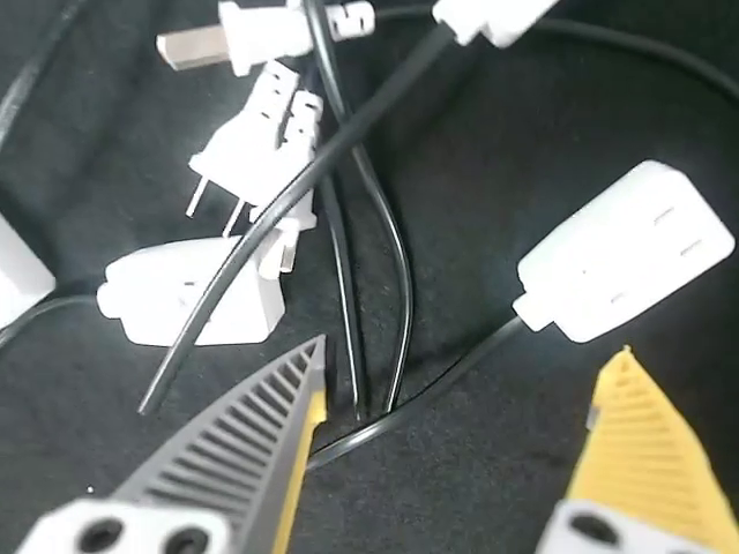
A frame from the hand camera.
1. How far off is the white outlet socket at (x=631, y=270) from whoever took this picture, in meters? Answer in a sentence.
The camera sees the white outlet socket at (x=631, y=270) at a depth of 0.143 m.
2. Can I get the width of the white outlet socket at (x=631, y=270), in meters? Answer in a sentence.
Edge to edge, the white outlet socket at (x=631, y=270) spans 0.033 m.
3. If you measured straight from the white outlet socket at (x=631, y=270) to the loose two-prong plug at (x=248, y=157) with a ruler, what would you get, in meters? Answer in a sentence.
The loose two-prong plug at (x=248, y=157) lies at a distance from the white outlet socket at (x=631, y=270) of about 0.110 m.
